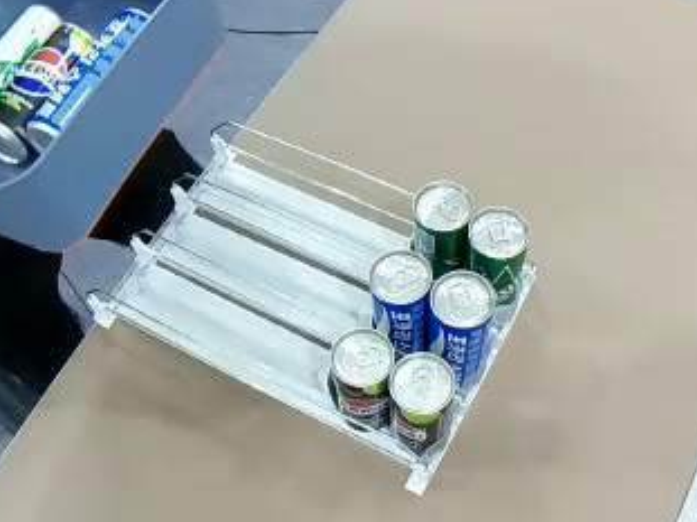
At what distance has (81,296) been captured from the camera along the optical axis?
1.887 metres

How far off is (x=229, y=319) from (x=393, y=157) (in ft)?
0.842

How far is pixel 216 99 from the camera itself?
2187mm

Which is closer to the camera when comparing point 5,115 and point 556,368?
point 5,115

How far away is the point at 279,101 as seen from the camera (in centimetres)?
93.9

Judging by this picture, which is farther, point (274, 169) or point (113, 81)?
point (274, 169)

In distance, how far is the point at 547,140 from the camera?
0.883 meters

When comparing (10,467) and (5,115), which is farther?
(10,467)

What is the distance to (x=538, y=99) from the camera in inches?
36.01

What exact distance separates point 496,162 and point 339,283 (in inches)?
8.91

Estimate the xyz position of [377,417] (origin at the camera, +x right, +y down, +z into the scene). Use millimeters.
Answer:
(25, 135, 684)

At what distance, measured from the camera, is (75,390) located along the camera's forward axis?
770 millimetres

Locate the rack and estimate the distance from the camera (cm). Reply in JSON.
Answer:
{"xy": [229, 256], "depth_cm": 83.1}

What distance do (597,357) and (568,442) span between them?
9.2 centimetres

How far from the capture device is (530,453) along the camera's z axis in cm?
70.8

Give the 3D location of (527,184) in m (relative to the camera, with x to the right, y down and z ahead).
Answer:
(0.193, -0.083, 0.854)

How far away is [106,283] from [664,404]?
1.482 metres

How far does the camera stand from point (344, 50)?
974mm
